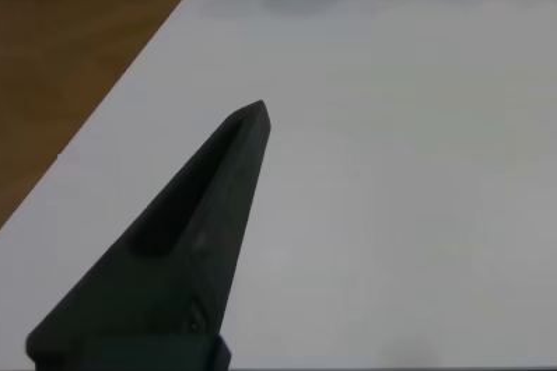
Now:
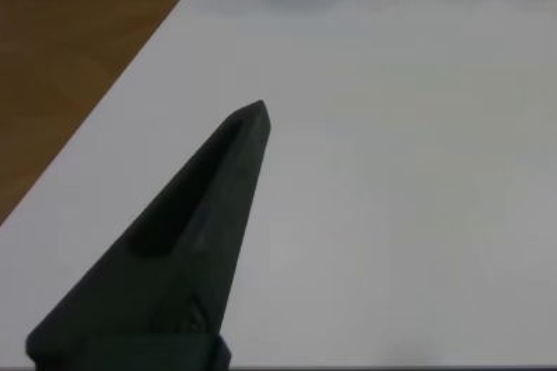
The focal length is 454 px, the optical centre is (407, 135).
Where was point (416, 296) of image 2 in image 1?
[414, 297]
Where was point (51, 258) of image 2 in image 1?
[50, 261]
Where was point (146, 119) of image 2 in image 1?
[145, 122]
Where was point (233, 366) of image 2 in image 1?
[232, 366]
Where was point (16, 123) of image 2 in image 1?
[17, 127]
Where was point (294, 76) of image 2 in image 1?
[293, 78]
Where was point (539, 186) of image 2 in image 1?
[537, 188]
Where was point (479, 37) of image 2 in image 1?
[477, 38]
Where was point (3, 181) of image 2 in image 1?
[4, 184]
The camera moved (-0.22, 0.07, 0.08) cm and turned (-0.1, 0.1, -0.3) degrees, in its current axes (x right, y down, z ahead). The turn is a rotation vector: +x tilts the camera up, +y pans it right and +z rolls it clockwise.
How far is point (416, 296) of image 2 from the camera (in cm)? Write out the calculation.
Same point in image 1: (414, 297)
Lens distortion: small
With the camera's turn undone = (414, 297) rotated by (0.1, -0.1, 0.3) degrees = (412, 296)
Parallax in x = 412 − 416 = -4 px, too small to triangulate
Depth by eye ≈ 24.0 cm
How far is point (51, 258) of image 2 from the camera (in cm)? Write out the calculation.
Same point in image 1: (50, 261)
Lens distortion: small
With the camera's turn undone = (50, 261) rotated by (0.1, -0.1, 0.3) degrees = (48, 258)
Parallax in x = 48 − 51 = -3 px, too small to triangulate
Depth by eye ≈ 25.4 cm
